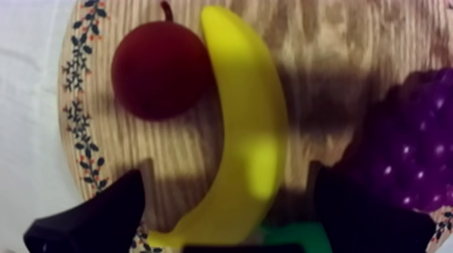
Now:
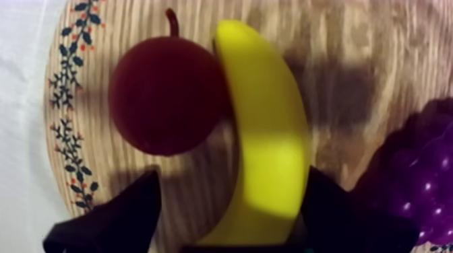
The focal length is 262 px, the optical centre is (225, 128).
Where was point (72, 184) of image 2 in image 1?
[81, 161]
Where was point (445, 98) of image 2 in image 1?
[427, 70]
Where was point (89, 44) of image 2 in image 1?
[97, 34]
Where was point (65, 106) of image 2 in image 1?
[76, 89]
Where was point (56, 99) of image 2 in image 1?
[69, 83]
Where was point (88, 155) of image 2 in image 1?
[96, 133]
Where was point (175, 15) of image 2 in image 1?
[169, 5]
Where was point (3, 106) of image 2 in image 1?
[20, 95]
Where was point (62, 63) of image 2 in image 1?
[74, 52]
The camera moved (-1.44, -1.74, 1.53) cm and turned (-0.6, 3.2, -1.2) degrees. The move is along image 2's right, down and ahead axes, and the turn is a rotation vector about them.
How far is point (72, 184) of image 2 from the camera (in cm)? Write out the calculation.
Match in image 1: (81, 161)
Lens distortion: too large to triangulate
Estimated depth: about 14.7 cm
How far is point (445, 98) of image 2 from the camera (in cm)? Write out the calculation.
Match in image 1: (427, 70)
Lens distortion: too large to triangulate
Estimated depth: about 11.9 cm
